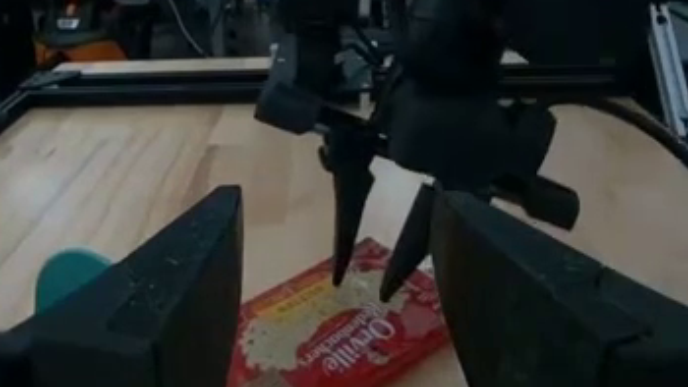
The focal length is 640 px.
Give a pixel on the bag, and its distance along the optical axis in millimeters. Answer "absent" if you can't see it.
(x=333, y=338), 387 mm
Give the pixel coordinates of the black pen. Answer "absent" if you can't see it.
absent
